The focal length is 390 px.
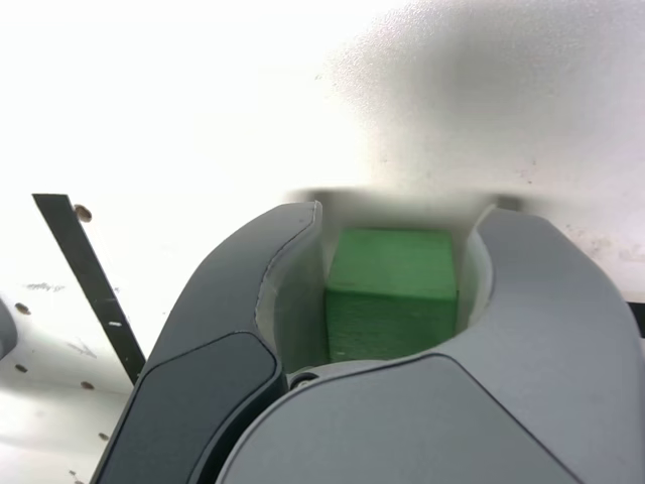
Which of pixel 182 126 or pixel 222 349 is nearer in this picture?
pixel 222 349

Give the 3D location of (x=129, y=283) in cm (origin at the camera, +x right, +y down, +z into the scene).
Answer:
(-9.8, 2.1, 20.2)

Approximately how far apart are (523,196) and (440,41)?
5.9 centimetres

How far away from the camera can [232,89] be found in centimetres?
13.7

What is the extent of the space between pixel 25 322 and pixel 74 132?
148 millimetres

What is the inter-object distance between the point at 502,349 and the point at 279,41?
111mm

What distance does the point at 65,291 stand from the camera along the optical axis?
21.6 cm

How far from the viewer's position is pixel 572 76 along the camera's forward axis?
4.50 inches

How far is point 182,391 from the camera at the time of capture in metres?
0.066

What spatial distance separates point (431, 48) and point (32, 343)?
0.933 ft

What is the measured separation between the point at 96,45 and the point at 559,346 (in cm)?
16.4

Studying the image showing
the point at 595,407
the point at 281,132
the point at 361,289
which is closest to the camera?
the point at 595,407

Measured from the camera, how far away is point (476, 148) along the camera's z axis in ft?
0.430

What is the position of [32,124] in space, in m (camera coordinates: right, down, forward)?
(-0.118, -0.049, 0.161)

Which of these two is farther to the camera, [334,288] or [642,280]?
[642,280]

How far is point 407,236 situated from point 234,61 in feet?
0.283

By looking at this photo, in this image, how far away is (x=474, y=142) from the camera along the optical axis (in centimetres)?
13.0

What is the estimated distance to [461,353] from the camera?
6.3 cm

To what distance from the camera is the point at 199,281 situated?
0.091 metres

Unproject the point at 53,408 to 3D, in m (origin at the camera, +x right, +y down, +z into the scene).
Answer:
(-0.202, 0.127, 0.297)

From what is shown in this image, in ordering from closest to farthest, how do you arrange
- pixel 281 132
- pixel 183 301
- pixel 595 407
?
pixel 595 407
pixel 183 301
pixel 281 132

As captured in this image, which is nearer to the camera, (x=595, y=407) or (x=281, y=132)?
(x=595, y=407)

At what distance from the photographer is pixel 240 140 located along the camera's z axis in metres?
0.147
